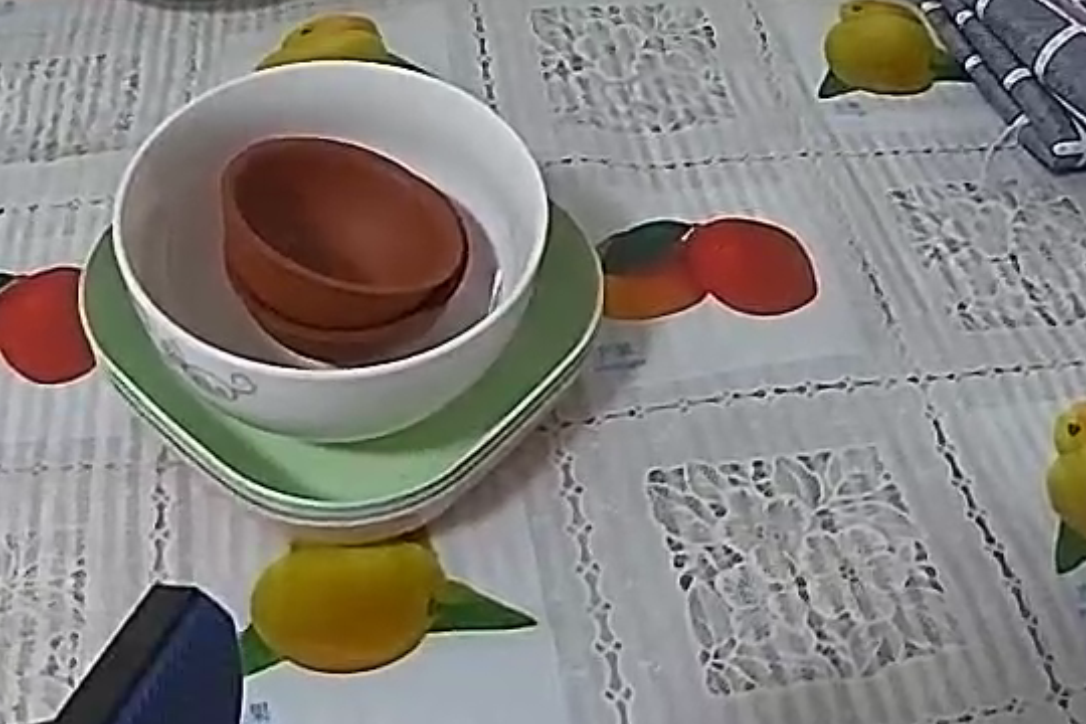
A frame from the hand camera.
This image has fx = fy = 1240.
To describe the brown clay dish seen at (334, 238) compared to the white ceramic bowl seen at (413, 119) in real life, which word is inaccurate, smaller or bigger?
bigger
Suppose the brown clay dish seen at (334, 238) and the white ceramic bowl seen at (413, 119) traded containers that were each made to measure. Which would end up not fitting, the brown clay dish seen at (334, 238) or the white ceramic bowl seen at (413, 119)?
the white ceramic bowl
